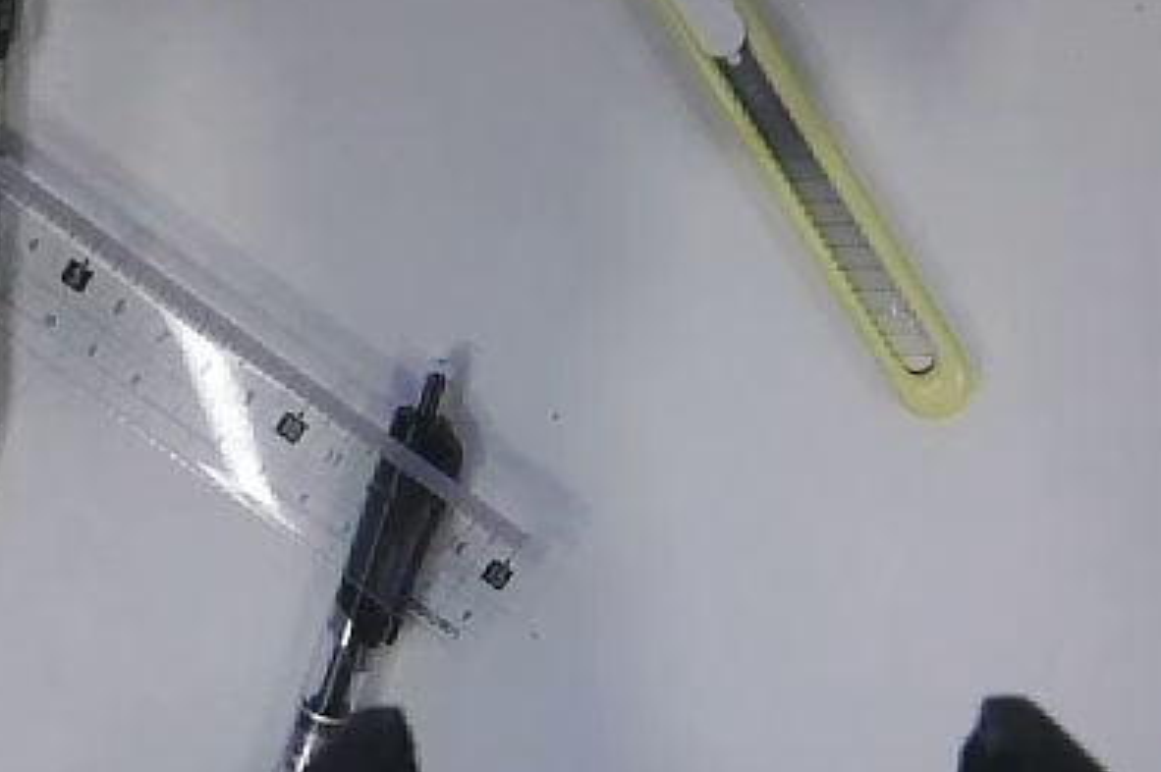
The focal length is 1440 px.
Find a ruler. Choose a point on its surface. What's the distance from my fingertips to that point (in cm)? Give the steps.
Where the fingertips would meet: at (677, 746), depth ≈ 12.1 cm
Ruler: at (101, 299), depth ≈ 28.3 cm
Forward = object depth − fingertip depth = 28.3 − 12.1 = 16.2 cm
Right of the fingertips ≈ -11.3 cm
Down from the fingertips ≈ -5.3 cm
Total distance = √(forward² + right² + down²) = √(16.2² + (-11.3)² + (-5.3)²) = 20.5 cm
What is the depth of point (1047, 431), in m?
0.288
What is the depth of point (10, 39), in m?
0.280
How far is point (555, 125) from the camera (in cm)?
28.2
